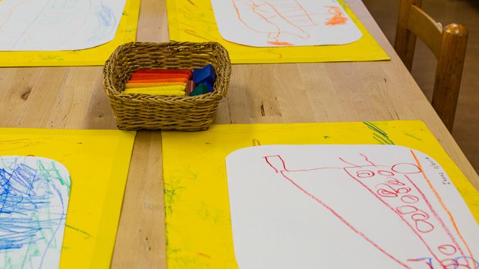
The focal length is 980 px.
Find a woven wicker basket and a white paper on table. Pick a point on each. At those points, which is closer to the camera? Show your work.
Woven wicker basket: pixel (164, 104), depth: about 130.6 cm
White paper on table: pixel (359, 234), depth: about 115.6 cm
Depths: 115.6 < 130.6
Closer: white paper on table
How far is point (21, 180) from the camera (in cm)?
124.5
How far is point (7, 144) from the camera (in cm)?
131.8
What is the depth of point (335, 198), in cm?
120.5
